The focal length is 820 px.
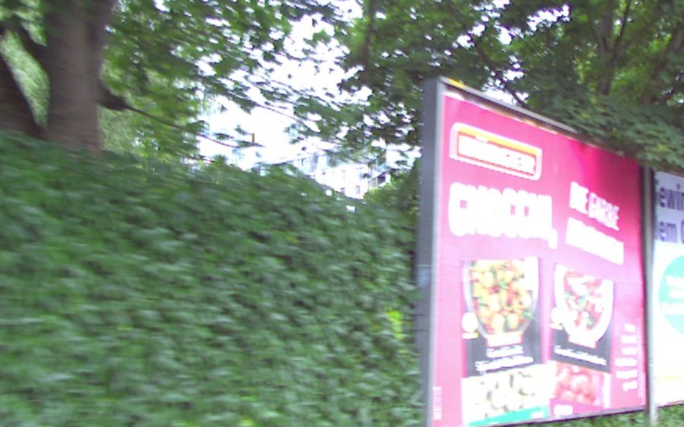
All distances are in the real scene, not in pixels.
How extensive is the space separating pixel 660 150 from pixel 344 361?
3808mm

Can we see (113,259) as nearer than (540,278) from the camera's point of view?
Yes

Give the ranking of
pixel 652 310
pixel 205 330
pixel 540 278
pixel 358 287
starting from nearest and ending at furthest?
1. pixel 205 330
2. pixel 358 287
3. pixel 540 278
4. pixel 652 310

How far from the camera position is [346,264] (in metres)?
5.91

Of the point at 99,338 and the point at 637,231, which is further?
the point at 637,231

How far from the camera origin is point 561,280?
771 cm

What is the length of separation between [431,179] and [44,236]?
3045 mm

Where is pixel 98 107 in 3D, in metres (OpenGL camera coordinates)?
(-1.70, 0.70, -5.71)

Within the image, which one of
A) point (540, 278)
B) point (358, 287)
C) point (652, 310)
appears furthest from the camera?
point (652, 310)

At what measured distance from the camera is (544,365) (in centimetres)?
734

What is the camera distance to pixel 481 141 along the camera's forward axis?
22.4ft

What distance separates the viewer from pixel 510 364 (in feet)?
22.9

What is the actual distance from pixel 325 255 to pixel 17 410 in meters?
2.47

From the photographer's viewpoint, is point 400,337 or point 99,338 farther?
point 400,337

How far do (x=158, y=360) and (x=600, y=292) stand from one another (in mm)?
5137

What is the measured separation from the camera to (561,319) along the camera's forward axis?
765 cm

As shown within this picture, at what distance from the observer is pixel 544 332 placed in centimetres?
739

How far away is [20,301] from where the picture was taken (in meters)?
4.16

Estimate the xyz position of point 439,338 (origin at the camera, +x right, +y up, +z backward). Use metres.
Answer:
(0.75, -0.94, -6.33)

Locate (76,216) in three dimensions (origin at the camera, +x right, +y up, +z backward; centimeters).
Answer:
(-147, -1, -446)

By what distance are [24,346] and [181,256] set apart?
3.79 ft

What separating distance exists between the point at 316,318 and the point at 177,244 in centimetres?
118

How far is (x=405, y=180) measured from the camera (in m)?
7.22
